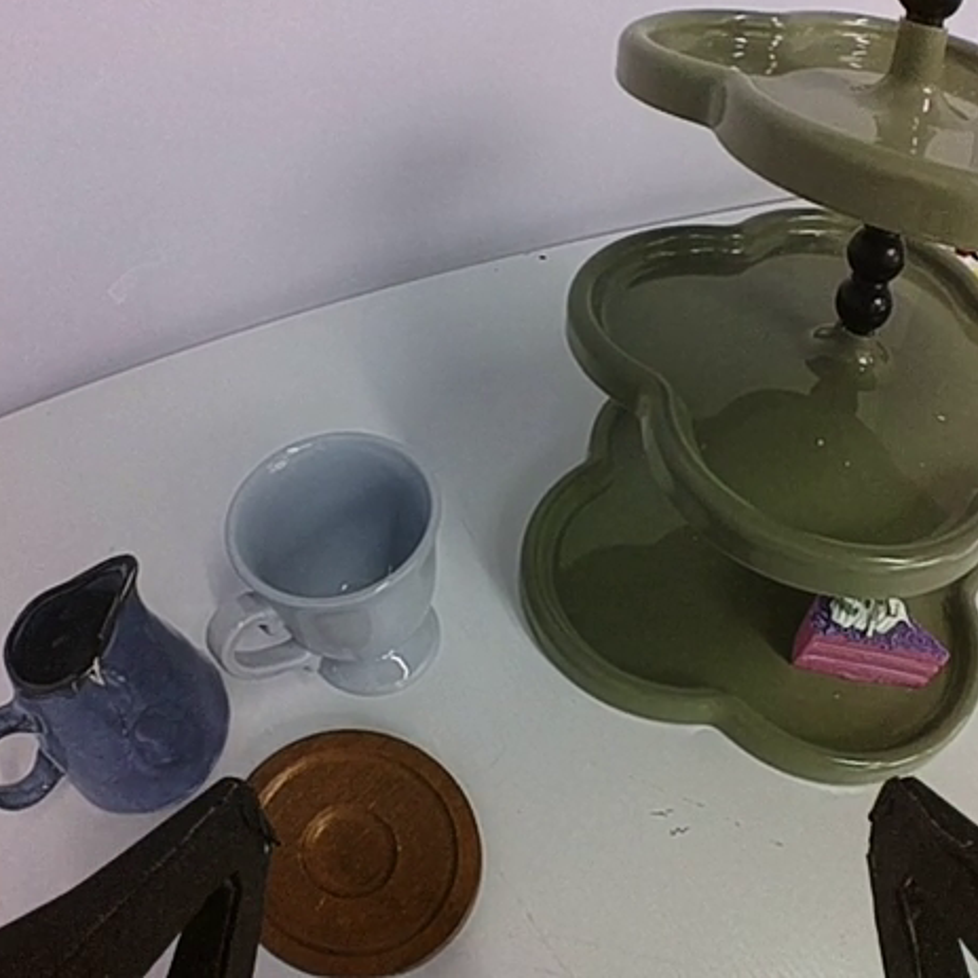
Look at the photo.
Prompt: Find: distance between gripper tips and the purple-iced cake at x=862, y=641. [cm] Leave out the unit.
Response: 25.5

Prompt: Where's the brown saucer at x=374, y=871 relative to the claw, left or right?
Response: left

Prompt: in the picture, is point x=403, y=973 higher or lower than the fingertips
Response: lower

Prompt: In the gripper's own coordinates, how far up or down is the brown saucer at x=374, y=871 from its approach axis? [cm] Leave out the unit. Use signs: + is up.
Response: -16.9

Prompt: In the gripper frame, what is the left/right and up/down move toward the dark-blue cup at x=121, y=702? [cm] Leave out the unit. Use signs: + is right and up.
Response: (-17.8, -9.9)

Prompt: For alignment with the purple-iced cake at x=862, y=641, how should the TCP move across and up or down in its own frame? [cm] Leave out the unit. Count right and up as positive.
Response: (13.3, -12.0)

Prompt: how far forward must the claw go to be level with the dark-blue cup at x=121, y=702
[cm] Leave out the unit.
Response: 10.8

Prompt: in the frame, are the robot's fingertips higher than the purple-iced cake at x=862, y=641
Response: no

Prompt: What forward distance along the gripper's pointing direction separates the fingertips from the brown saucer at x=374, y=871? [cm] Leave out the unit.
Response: 9.3

